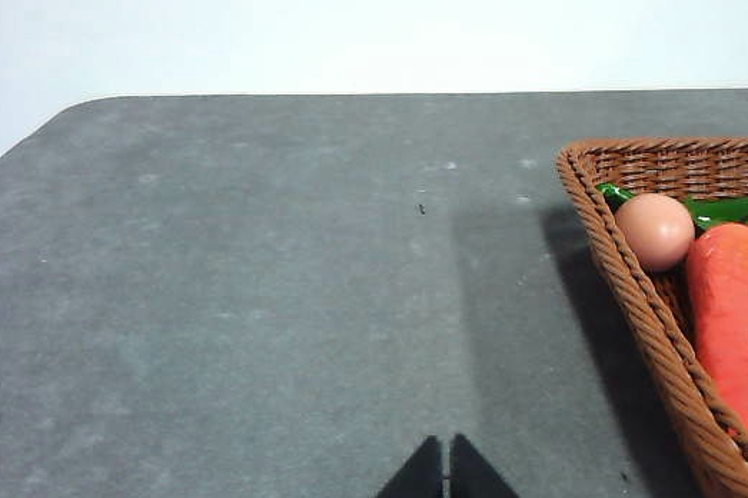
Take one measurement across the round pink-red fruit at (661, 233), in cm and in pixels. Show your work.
Real size ≈ 4.5 cm
Opposite edges: (638, 195), (679, 262)
Apparent size = √((679 - 638)² + (262 - 195)²) = 79 px
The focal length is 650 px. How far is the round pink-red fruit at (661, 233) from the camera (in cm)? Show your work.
Distance = focal length × real size / apparent size = 650 × 4.5 / 79 = 37.0 cm
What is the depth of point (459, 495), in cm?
9.9
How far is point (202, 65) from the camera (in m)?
0.68
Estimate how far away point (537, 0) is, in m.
0.68
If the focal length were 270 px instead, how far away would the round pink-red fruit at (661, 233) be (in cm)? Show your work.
Distance = focal length × real size / apparent size = 270 × 4.5 / 79 = 15.4 cm
